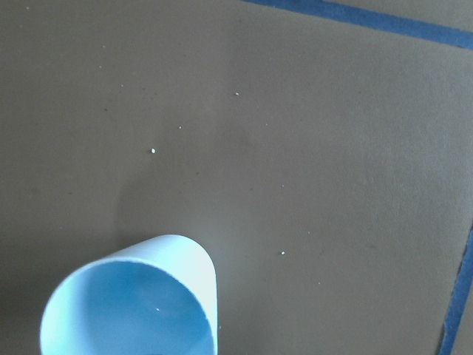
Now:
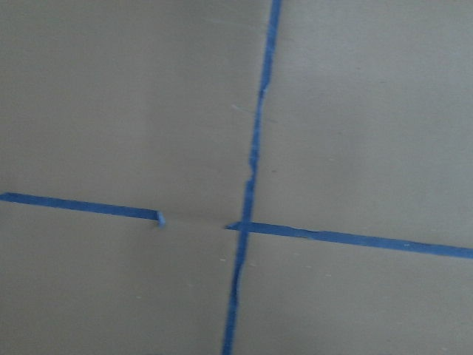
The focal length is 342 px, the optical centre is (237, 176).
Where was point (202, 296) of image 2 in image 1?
out of view
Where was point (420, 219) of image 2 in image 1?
out of view
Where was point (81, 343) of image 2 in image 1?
out of view
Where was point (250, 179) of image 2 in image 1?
out of view
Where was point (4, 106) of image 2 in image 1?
out of view
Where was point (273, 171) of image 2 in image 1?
out of view
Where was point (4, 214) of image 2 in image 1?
out of view
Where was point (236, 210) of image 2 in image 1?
out of view
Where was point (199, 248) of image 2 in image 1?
out of view
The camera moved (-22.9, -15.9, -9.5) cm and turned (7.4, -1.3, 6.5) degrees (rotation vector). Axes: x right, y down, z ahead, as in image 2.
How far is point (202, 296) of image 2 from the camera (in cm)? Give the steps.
Same point in image 1: out of view, so can't triangulate
Depth ≈ 33.7 cm
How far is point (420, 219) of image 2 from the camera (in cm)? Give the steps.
Same point in image 1: out of view, so can't triangulate
Depth ≈ 32.4 cm
